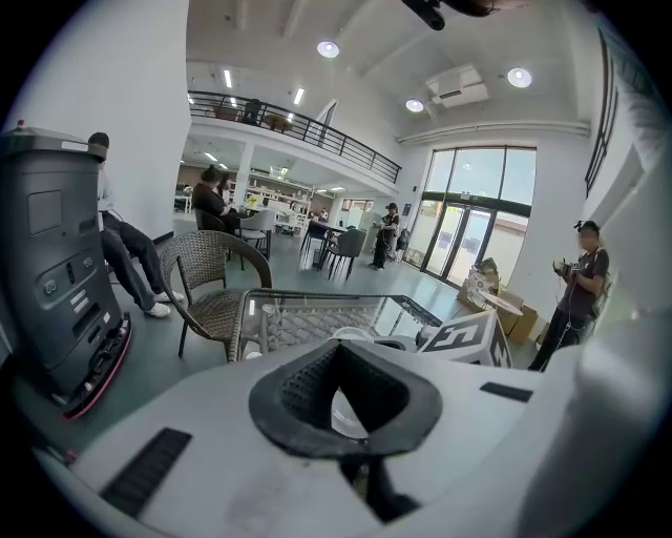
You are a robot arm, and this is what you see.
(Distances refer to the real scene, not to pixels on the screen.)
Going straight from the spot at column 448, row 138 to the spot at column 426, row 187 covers 1.79 m.
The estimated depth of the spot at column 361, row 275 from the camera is 2.79 m.
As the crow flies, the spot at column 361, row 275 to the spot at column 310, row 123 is 4.34 m.
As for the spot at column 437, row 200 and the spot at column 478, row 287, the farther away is the spot at column 437, row 200.
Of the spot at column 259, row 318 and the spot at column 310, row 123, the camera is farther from the spot at column 310, row 123.
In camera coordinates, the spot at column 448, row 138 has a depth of 3.52 m.
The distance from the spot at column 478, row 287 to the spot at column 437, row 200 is 3.98 m.
